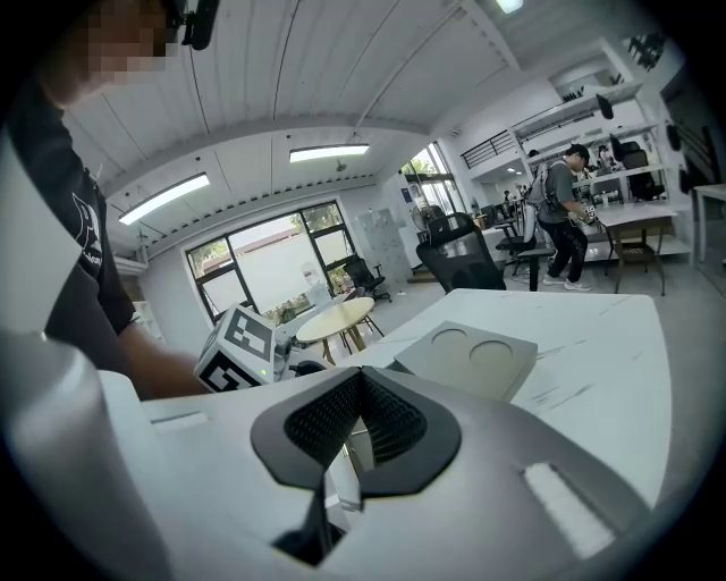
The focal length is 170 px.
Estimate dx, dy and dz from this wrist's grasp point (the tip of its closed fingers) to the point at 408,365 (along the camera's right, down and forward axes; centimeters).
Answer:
(10.2, 11.7, 22.8)

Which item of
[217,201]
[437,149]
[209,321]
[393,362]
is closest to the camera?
[393,362]

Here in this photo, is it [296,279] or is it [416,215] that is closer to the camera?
[296,279]

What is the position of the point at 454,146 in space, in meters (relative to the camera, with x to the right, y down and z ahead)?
(3.536, -5.407, 5.174)

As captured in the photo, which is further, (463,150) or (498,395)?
(463,150)

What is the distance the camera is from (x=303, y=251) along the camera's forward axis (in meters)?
3.590

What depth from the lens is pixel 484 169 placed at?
16.426ft

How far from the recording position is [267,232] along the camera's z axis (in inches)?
127.57

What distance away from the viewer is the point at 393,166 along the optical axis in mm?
3423

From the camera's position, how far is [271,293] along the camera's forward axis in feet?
10.721

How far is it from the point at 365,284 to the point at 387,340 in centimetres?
277.0

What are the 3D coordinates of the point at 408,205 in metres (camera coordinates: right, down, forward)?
(1.226, -2.154, 4.346)

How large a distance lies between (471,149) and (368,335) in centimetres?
753.2

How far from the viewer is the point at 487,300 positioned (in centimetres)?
51.6

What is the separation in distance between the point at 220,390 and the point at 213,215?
12.564ft

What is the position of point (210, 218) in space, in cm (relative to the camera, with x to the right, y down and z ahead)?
(-286.2, -124.6, 245.2)

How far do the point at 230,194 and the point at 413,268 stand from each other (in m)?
4.006

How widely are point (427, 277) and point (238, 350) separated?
3.696 m

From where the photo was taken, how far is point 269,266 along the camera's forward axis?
10.709ft

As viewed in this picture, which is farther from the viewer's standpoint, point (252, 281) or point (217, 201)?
point (252, 281)

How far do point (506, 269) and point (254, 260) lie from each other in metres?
4.566

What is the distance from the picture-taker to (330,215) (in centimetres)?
386.8

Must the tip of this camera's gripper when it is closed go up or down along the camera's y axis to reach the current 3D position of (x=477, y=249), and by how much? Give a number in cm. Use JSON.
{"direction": "up", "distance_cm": 29.3}

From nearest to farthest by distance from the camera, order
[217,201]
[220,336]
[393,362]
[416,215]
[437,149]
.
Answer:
[220,336]
[393,362]
[217,201]
[416,215]
[437,149]

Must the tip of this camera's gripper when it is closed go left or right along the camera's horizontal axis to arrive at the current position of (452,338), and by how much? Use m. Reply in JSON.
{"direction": "right", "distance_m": 0.208}

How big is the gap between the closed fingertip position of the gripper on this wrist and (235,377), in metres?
0.114

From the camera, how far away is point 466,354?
29.2cm
